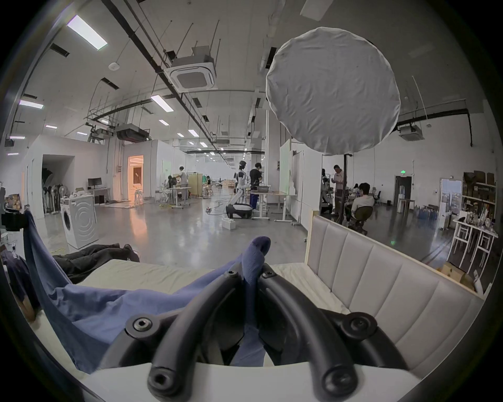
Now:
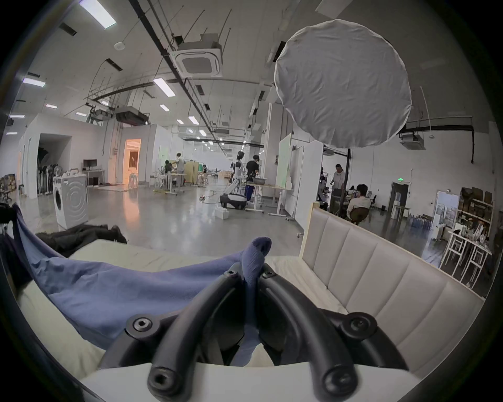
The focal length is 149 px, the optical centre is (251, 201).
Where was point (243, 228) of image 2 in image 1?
[250, 237]
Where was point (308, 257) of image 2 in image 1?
[312, 263]
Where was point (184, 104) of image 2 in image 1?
[183, 118]
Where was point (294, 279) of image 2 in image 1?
[300, 284]
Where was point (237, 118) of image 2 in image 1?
[236, 127]
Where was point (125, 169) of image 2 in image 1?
[129, 185]
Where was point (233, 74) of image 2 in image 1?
[227, 85]
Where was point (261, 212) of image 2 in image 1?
[267, 219]
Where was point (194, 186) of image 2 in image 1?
[199, 198]
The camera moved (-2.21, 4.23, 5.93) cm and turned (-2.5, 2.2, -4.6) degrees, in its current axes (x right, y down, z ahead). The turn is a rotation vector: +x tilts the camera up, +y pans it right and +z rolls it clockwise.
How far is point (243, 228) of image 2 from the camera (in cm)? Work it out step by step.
Match in image 1: (250, 237)
Lens distortion: small
Corrected for the turn = (250, 237) rotated by (2.5, -2.2, 4.6) degrees = (242, 230)
Disparity in y = 230 - 228 = 2 px, too small to triangulate
Depth by eye: about 266.6 cm
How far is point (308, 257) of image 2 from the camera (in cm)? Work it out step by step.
Match in image 1: (312, 263)
Lens distortion: too large to triangulate
Depth by eye: about 83.0 cm
